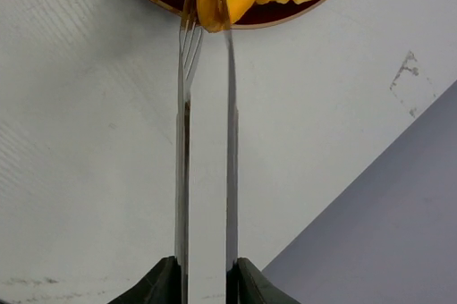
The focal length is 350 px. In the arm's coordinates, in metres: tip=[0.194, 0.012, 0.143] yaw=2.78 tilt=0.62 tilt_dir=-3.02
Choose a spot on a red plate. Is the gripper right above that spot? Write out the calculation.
Red plate: at (267, 13)
Where the gripper would land: (103, 137)
Error right in the picture ≈ 0.119 m
Error up in the picture ≈ 0.071 m
Picture right, in the arm's axes = (cos(yaw), sin(yaw)) = (cos(2.78), sin(2.78)) = (-0.935, 0.354)
Picture up, in the arm's axes = (-sin(yaw), cos(yaw)) = (-0.354, -0.935)
Move = error right × picture right + error up × picture up = 0.119 × (-0.935, 0.354) + 0.071 × (-0.354, -0.935) = (-0.136, -0.024) m
Target = tip + move = (0.194, 0.012) + (-0.136, -0.024) = (0.058, -0.012) m
Length of the move = √((-0.136)² + (-0.024)²) = 0.138 m
Lined up (within 0.02 m)? 0.138 ≥ 0.02, so no
